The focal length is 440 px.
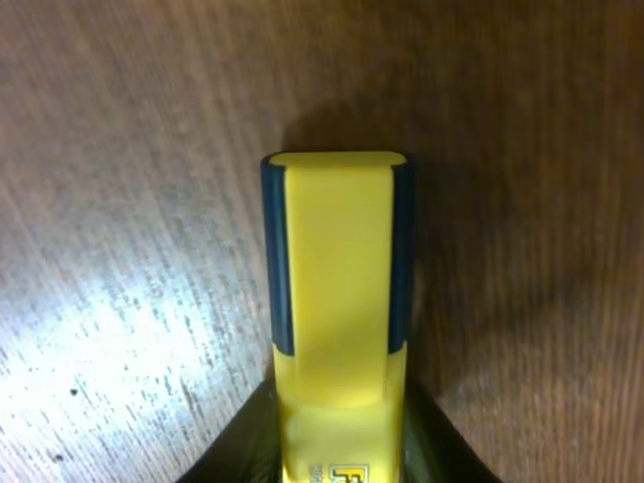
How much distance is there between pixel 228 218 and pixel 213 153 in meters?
0.01

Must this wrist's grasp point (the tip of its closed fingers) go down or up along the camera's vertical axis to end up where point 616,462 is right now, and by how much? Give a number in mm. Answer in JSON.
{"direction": "down", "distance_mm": 21}

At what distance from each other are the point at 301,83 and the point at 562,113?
45 mm

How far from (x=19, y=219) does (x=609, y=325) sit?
0.12m

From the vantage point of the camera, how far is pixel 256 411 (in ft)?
0.25

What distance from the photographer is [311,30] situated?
0.07m

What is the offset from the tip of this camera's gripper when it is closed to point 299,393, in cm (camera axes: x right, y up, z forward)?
(-0.8, 0.8, -2.0)

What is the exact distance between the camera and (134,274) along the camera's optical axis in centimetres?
8.6

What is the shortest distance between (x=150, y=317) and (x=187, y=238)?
0.02m

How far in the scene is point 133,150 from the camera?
77 mm

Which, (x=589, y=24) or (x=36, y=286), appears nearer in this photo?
(x=589, y=24)

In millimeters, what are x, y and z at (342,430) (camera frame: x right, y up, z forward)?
(4, -33, 76)

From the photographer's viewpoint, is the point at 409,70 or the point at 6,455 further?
the point at 6,455

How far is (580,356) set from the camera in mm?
92

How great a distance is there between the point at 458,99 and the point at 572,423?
0.08 metres

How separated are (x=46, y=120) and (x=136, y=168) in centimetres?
1.6

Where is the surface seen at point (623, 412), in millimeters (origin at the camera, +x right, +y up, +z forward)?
(71, -40, 98)

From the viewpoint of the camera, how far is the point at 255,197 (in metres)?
0.08

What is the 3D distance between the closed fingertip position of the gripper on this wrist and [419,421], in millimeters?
26

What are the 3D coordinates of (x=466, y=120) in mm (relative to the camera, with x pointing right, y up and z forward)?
(25, 21, 73)

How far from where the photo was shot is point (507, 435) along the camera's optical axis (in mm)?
101

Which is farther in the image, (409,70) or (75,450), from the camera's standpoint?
(75,450)

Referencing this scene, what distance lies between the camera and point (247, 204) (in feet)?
0.26

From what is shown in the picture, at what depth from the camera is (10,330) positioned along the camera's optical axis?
9.2 centimetres

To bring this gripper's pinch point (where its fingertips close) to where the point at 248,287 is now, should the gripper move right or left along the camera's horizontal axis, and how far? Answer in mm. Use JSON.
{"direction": "left", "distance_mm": 19}
